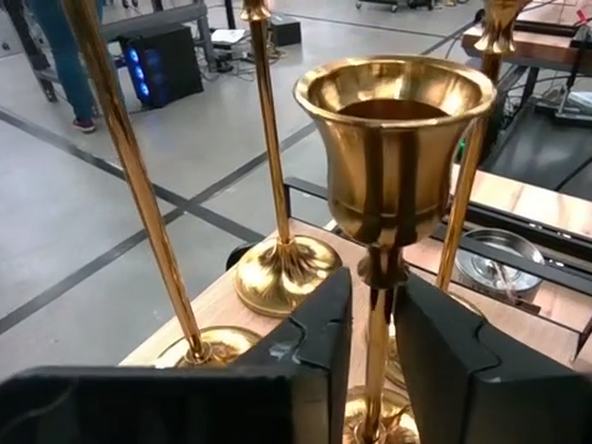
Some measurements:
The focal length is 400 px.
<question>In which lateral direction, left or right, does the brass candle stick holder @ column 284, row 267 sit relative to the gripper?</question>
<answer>Confirmed: left.</answer>
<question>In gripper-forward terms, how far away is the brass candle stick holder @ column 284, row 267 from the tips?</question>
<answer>Roughly 119 mm.</answer>
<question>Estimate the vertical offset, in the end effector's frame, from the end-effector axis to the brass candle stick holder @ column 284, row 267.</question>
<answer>Shift 49 mm down.</answer>
